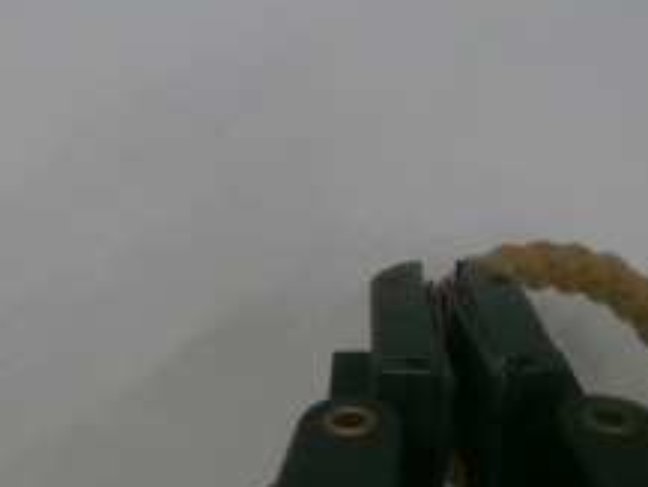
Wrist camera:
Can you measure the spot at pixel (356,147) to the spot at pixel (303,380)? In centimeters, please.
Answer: 6.0 cm
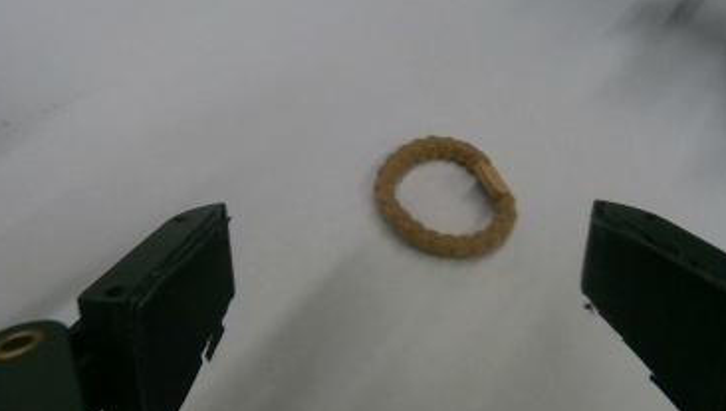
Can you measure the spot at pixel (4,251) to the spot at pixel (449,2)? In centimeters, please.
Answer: 24.1 cm
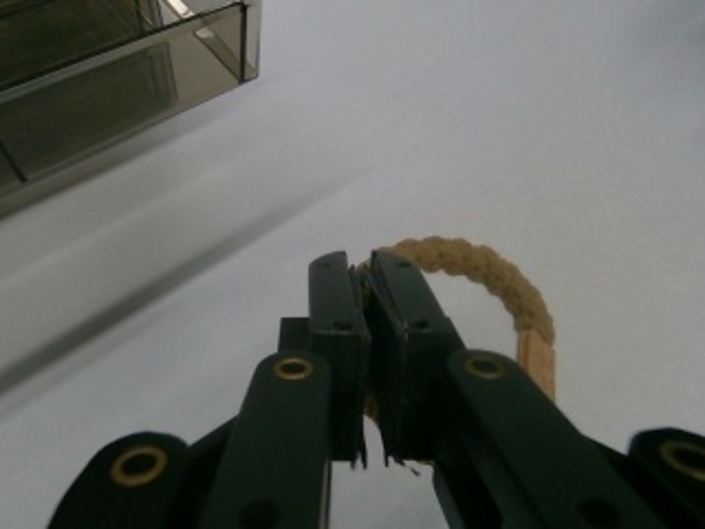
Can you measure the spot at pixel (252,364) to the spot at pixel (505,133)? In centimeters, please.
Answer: 18.4 cm
